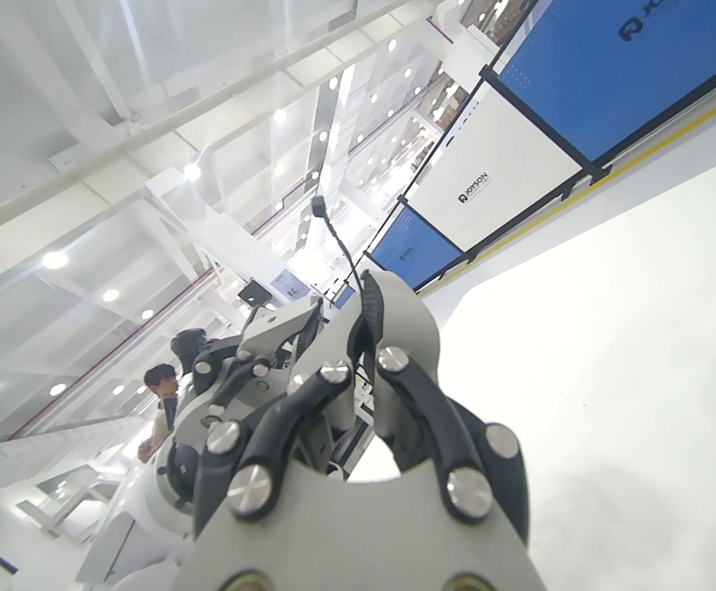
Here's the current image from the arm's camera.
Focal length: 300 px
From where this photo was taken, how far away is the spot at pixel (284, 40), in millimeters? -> Around 5949 mm
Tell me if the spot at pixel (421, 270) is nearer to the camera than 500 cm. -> Yep
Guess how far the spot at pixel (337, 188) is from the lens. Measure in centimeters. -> Around 765.2 cm
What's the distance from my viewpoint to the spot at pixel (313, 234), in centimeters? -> Around 755.5 cm
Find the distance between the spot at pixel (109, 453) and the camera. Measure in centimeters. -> Around 650.6 cm
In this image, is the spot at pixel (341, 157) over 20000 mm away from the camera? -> Nope
